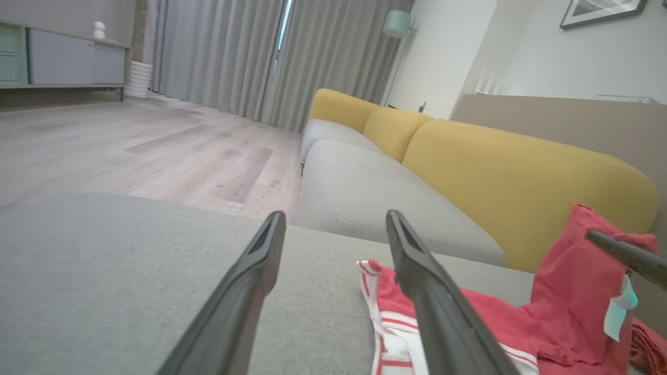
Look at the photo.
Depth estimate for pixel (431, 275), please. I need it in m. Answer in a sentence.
In camera coordinates, pixel (431, 275) has a depth of 0.07 meters.
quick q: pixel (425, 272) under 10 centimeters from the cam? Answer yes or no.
yes
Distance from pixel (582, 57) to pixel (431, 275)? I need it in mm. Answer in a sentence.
The real-world distance between pixel (431, 275) and pixel (582, 57) is approximately 1867 millimeters.
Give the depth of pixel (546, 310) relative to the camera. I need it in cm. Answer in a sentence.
From the lens, pixel (546, 310) is about 29 centimeters away.
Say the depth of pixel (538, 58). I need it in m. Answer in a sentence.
Pixel (538, 58) is at a depth of 1.51 meters.
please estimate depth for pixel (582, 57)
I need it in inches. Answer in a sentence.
From where the picture was taken, pixel (582, 57) is about 49 inches away.
